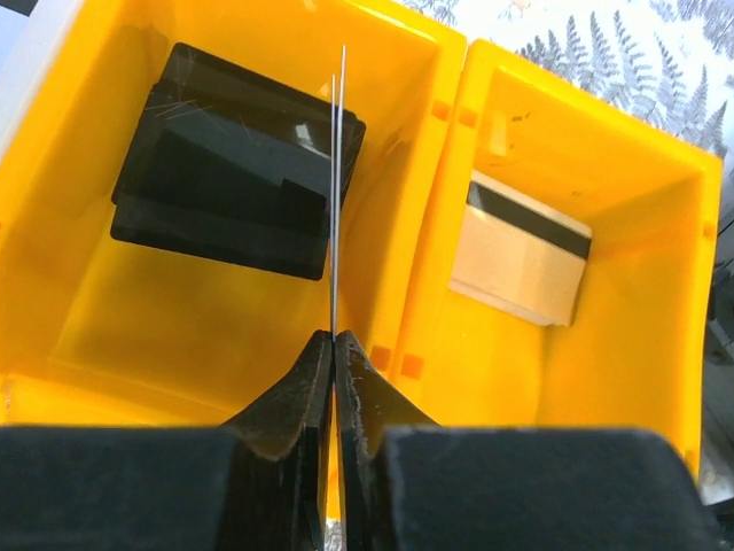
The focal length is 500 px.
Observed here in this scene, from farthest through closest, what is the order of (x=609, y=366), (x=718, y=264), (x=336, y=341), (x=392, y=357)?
(x=718, y=264), (x=609, y=366), (x=392, y=357), (x=336, y=341)

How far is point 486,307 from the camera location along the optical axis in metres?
0.251

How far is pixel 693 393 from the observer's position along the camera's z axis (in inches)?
7.57

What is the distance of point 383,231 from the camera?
0.567 feet

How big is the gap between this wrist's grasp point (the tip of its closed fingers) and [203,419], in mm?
62

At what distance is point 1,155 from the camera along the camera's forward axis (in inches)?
5.02

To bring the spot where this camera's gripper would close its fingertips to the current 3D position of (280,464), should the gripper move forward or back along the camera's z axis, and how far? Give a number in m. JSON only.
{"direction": "back", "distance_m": 0.107}

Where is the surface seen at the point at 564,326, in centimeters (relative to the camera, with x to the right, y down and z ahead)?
(9.8, 2.6, 25.3)

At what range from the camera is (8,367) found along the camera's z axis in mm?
145

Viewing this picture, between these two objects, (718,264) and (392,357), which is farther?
(718,264)

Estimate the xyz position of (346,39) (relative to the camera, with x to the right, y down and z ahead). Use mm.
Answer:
(-8, -89, 187)

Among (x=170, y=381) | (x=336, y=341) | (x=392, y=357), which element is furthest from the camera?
(x=170, y=381)

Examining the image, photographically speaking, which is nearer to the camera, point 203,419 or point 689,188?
point 203,419

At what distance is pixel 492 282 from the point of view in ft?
0.791

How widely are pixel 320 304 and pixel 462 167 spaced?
0.293ft

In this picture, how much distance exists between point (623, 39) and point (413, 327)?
0.277m

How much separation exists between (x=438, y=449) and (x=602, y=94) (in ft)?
1.086

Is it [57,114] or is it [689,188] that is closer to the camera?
[57,114]

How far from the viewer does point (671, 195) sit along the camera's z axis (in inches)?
8.77

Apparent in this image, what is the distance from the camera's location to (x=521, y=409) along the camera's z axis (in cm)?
24.8

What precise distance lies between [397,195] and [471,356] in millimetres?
106

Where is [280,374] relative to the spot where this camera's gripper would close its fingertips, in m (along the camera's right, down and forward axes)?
(-0.027, 0.023, 0.064)

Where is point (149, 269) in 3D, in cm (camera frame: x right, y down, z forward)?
(-9.2, -0.3, 20.4)

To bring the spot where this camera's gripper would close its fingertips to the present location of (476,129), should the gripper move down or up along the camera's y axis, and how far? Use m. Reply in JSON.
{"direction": "up", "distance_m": 0.072}

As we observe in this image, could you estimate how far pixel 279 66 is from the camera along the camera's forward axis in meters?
0.205

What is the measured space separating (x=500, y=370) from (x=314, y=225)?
11.8 centimetres

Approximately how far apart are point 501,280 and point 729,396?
123 mm
